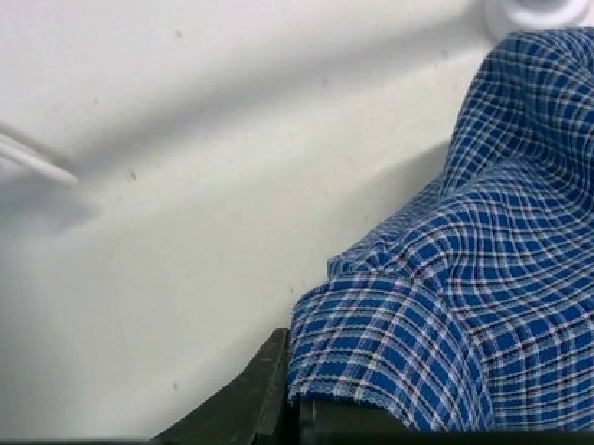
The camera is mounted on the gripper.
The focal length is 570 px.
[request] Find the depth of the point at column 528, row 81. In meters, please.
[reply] Around 0.212 meters.
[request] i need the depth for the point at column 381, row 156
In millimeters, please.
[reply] The depth is 338 millimeters.
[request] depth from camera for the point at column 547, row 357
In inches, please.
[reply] Depth: 6.3 inches.
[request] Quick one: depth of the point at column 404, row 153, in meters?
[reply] That's 0.336 meters.
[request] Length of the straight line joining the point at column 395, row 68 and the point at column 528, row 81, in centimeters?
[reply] Looks like 14.7 centimeters.
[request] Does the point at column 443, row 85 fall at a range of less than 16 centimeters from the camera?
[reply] no
